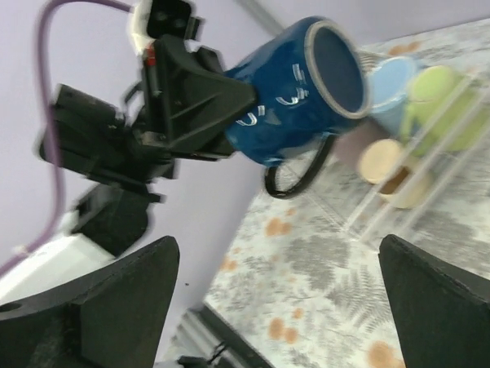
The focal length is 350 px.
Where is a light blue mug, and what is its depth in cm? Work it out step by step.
Location: (398, 69)
Edges: (378, 122), (402, 56)
Span in the image = sqrt((402 - 378)^2 + (122 - 56)^2) = 70 px
Real span: about 10.2 cm
Depth = focal length * real span / span in the image = 350 * 10.2 / 70 = 51.0 cm
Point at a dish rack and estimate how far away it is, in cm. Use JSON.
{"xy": [342, 204], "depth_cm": 66.3}
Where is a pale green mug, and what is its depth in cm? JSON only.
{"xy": [431, 86], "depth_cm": 43.6}
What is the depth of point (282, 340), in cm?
62.5
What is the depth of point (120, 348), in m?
0.10
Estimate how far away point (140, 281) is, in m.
0.11
